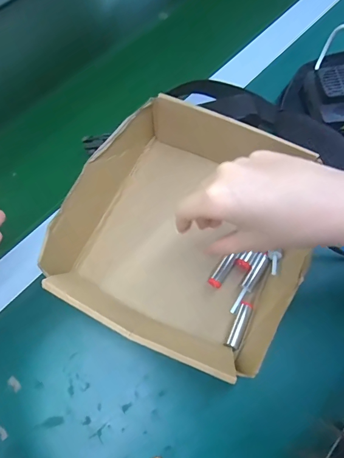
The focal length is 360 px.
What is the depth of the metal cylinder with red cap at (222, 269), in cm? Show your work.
Endpoints: (233, 253), (212, 286)
True size: about 3.9 cm
Size in pixels = sqrt((233 - 212)^2 + (286 - 253)^2) = 39 px
Depth = focal length * true size / size in pixels = 360 * 3.9 / 39 = 36.0 cm
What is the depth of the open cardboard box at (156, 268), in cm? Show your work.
Endpoints: (74, 182), (302, 283)
True size: about 23.7 cm
Size in pixels = sqrt((302 - 74)^2 + (283 - 182)^2) = 249 px
Depth = focal length * true size / size in pixels = 360 * 23.7 / 249 = 34.3 cm
